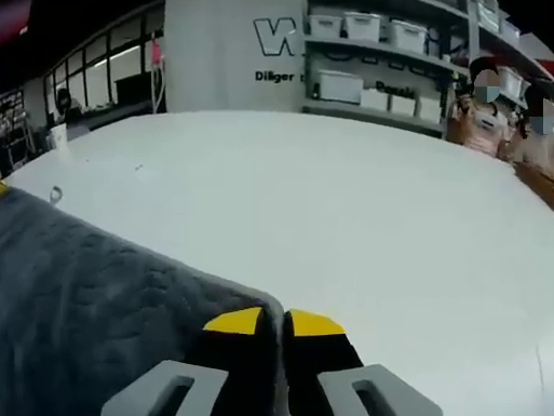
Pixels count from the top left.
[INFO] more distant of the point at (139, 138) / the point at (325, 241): the point at (139, 138)
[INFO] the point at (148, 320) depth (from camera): 4.2 in
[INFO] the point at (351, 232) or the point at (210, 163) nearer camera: the point at (351, 232)
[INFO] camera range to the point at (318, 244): 7.1 in
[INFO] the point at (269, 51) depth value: 80.4 in
